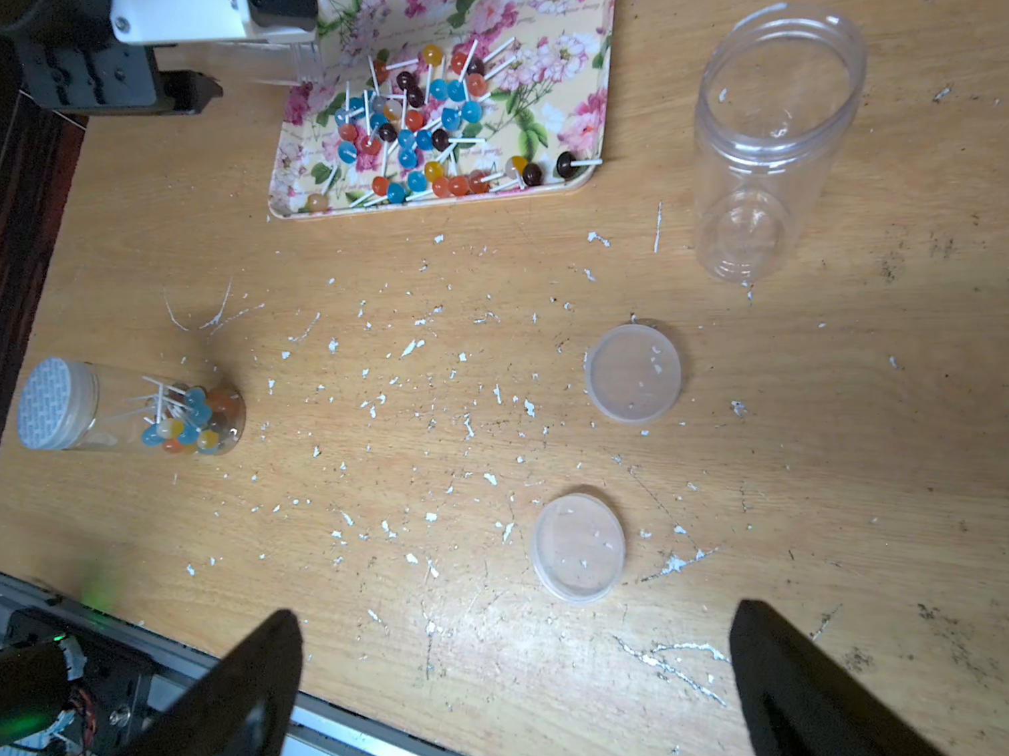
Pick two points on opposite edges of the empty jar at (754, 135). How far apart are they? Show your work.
Real size ≈ 5.4 cm
Opposite edges: (696, 107), (828, 170)
Size in pixels = sqrt((828 - 696)^2 + (170 - 107)^2) = 146 px
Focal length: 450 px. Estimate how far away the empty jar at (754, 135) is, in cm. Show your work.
Distance from the camera = focal length * real size / size in pixels = 450 * 5.4 / 146 = 16.6 cm
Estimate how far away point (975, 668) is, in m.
0.196
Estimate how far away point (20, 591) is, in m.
0.453
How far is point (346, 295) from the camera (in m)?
0.366
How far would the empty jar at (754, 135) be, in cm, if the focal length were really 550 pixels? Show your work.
Distance from the camera = focal length * real size / size in pixels = 550 * 5.4 / 146 = 20.3 cm
